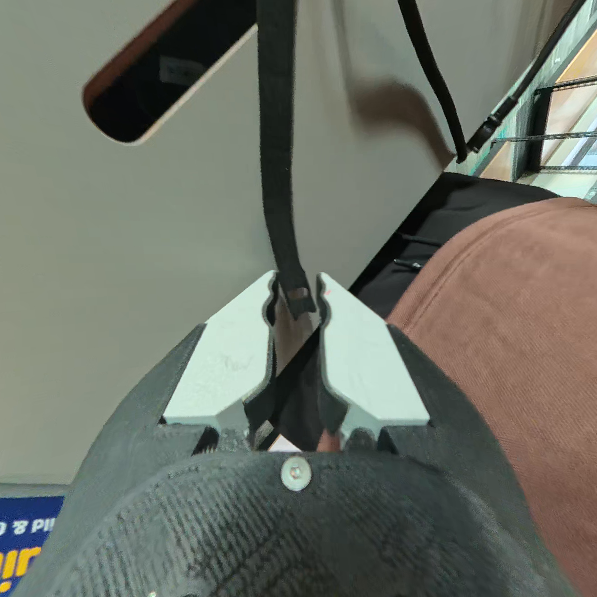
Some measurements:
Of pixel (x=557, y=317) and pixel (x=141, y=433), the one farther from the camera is pixel (x=557, y=317).
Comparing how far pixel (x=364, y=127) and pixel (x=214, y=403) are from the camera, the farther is pixel (x=364, y=127).
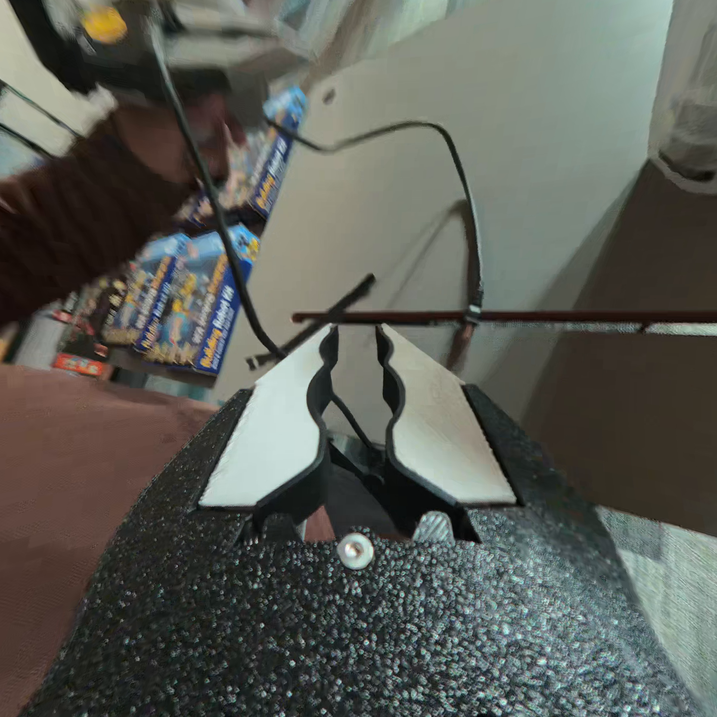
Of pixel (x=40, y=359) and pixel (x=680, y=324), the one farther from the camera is pixel (x=40, y=359).
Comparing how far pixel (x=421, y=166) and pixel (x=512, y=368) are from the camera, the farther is pixel (x=421, y=166).
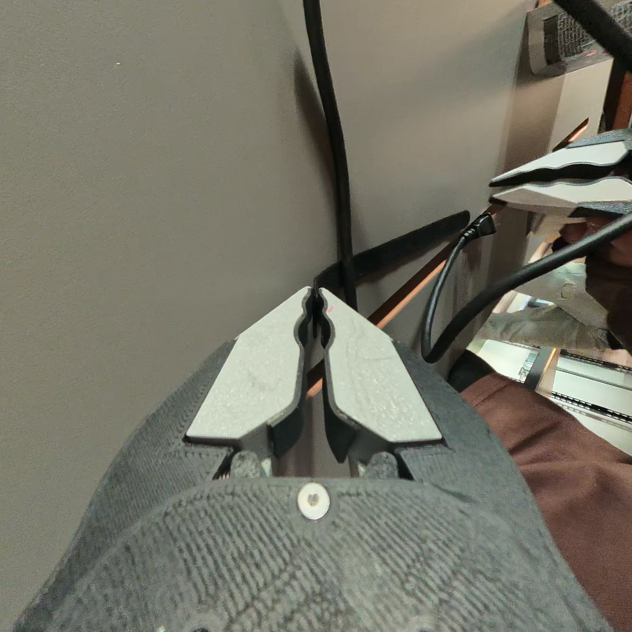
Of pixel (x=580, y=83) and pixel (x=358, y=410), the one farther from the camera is pixel (x=580, y=83).
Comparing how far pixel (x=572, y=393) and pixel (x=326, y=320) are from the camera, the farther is pixel (x=572, y=393).
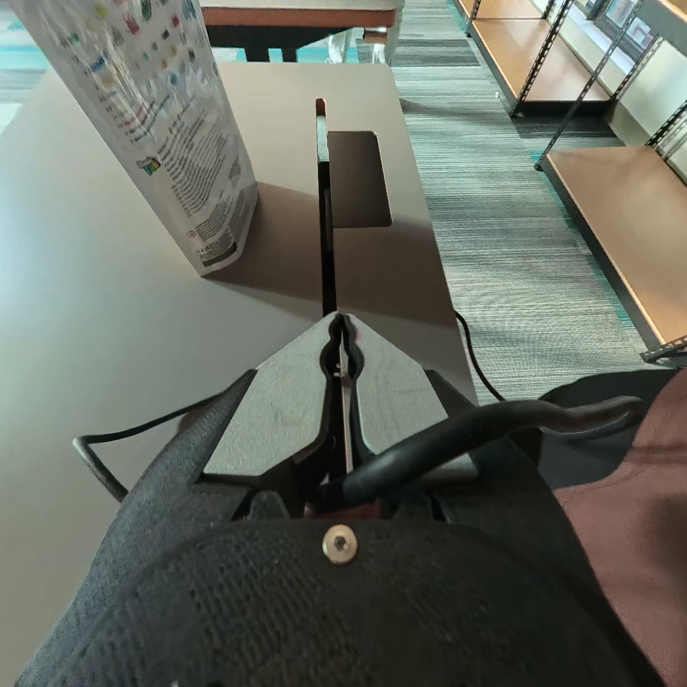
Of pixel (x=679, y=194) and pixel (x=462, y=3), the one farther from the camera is pixel (x=462, y=3).
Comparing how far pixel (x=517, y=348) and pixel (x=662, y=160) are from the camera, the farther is pixel (x=662, y=160).
